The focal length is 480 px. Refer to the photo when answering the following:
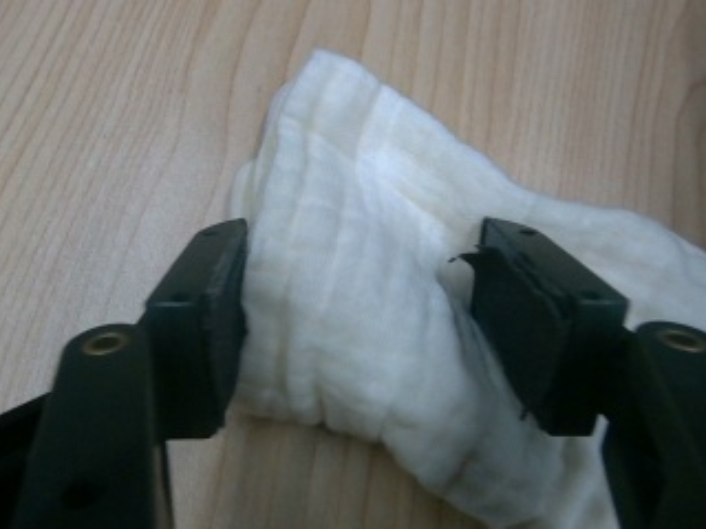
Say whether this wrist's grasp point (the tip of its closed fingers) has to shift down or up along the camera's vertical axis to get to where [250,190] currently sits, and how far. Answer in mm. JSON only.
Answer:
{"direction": "up", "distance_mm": 19}

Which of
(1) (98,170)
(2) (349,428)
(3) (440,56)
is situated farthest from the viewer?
(3) (440,56)

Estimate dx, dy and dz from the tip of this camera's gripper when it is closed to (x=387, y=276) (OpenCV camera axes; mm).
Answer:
(2, 0, -23)

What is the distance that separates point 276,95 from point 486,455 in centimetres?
9.8

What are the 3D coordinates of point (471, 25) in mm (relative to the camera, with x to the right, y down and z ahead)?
(34, -70, 141)

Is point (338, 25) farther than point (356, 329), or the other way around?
point (338, 25)

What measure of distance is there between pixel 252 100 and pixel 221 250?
5.9cm

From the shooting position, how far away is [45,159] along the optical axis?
11.6 cm

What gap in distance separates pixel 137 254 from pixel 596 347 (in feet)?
0.31

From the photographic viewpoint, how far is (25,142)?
117 millimetres

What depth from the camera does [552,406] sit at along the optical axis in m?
0.07

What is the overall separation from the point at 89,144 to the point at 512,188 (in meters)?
0.10

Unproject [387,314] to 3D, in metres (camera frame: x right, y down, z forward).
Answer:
(0.006, 0.009, 0.086)

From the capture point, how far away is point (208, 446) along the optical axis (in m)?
0.10

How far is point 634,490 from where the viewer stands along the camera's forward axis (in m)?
0.06

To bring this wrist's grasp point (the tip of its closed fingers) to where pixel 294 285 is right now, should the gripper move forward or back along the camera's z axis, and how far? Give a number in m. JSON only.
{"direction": "back", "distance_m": 0.026}

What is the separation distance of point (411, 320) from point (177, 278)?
1.60 inches

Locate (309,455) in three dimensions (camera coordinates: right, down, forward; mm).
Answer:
(-9, 39, 98)

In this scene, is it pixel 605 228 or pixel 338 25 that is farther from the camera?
pixel 338 25

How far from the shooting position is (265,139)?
0.349 ft

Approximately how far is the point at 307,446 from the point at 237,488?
0.64 inches

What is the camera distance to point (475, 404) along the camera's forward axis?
0.272ft

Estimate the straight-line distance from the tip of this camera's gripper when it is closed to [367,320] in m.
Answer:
0.03

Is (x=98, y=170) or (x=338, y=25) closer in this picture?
(x=98, y=170)

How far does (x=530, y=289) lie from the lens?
7.9 centimetres

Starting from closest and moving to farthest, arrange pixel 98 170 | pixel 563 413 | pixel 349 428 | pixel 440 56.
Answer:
1. pixel 563 413
2. pixel 349 428
3. pixel 98 170
4. pixel 440 56

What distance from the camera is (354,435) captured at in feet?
0.32
